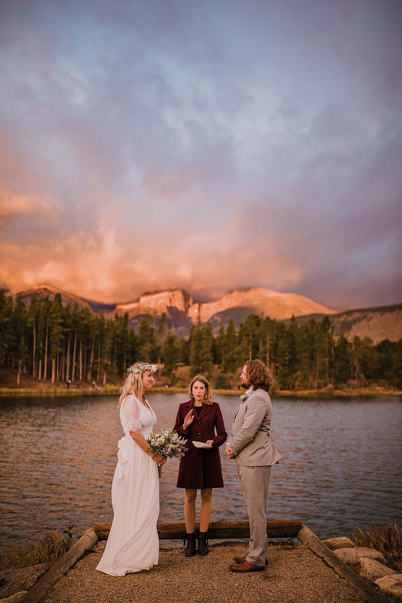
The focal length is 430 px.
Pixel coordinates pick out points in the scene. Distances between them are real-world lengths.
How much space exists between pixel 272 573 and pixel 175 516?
7244 millimetres

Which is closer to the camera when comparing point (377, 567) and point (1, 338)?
point (377, 567)

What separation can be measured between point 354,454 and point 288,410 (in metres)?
26.8

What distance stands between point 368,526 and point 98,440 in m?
17.3

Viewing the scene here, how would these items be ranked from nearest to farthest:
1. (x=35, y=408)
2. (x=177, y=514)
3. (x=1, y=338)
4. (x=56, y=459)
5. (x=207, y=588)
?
(x=207, y=588) → (x=177, y=514) → (x=56, y=459) → (x=35, y=408) → (x=1, y=338)

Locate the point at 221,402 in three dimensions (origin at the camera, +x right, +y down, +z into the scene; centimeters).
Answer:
(284, 1431, 6096)

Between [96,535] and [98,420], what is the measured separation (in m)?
28.1

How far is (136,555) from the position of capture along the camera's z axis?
20.7 feet

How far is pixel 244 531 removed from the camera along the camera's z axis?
25.5ft

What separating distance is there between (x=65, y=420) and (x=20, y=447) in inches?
446

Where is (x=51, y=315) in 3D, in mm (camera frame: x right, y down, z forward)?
(-26078, 2525, 74825)

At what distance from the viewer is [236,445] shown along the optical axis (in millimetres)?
6361

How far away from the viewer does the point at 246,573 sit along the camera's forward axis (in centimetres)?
625

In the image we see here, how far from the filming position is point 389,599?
19.1 feet

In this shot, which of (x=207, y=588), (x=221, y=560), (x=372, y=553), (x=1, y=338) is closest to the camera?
(x=207, y=588)

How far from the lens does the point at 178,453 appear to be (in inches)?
260

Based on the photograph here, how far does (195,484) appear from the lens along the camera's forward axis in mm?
6848

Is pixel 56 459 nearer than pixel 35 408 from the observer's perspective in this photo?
Yes

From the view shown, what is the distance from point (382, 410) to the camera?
2017 inches

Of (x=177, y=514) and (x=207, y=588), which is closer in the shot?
(x=207, y=588)

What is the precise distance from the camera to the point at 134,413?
6.48 m

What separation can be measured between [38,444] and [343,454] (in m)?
16.8

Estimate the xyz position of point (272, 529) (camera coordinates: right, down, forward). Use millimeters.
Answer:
(1291, 4146, 7839)
